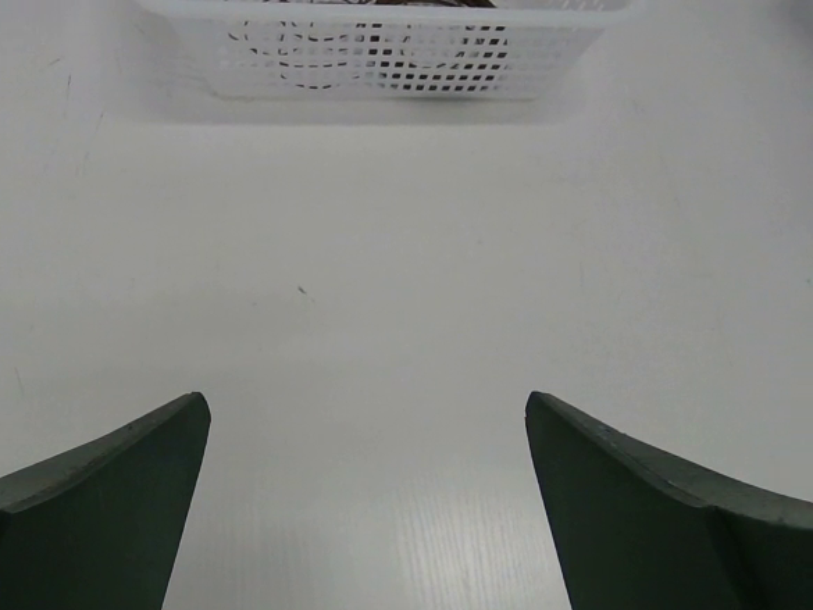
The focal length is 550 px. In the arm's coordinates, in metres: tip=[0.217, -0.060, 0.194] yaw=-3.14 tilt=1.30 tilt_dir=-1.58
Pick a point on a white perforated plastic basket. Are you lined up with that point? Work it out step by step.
White perforated plastic basket: pixel (255, 47)
Where the gripper would land, going straight down: (354, 499)
Error right in the image ~ -0.073 m
Error up in the image ~ 0.288 m
Image right, in the arm's axes = (cos(yaw), sin(yaw)) = (cos(-3.14), sin(-3.14)) = (-1.000, -0.002)
Image up, in the arm's axes = (-sin(yaw), cos(yaw)) = (0.002, -1.000)
Move = error right * image right + error up * image up = -0.073 * (-1.000, -0.002) + 0.288 * (0.002, -1.000) = (0.074, -0.288) m
New position = tip + move = (0.217, -0.060) + (0.074, -0.288) = (0.291, -0.348) m
Distance to move = sqrt(0.074**2 + (-0.288)**2) = 0.297 m
Lined up (within 0.02 m)? 0.297 >= 0.02, so no
